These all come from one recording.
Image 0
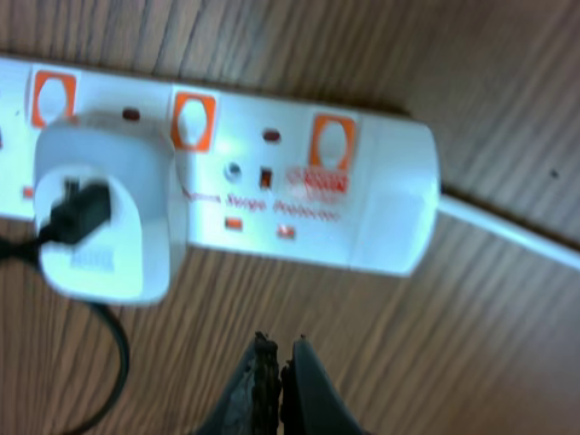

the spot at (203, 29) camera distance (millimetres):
162
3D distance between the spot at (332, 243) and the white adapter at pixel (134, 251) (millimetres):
80
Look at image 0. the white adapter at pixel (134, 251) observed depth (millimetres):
141
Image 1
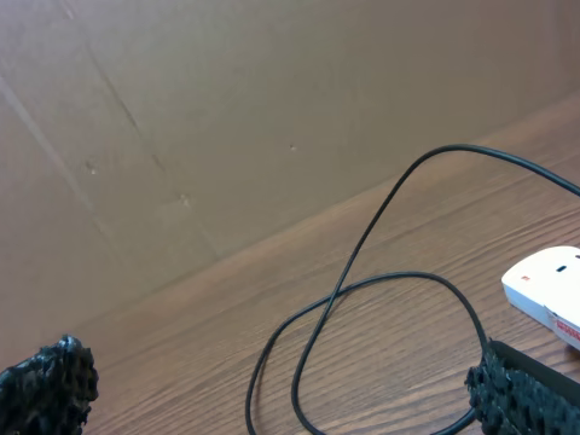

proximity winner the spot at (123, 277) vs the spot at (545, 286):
spot at (545, 286)
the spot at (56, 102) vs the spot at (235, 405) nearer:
spot at (235, 405)
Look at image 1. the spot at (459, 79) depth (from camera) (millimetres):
567
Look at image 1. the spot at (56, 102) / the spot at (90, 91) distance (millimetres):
54
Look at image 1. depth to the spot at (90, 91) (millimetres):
560
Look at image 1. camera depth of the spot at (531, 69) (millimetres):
565
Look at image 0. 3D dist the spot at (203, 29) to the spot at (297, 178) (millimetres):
74
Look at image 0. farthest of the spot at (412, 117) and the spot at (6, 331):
spot at (6, 331)
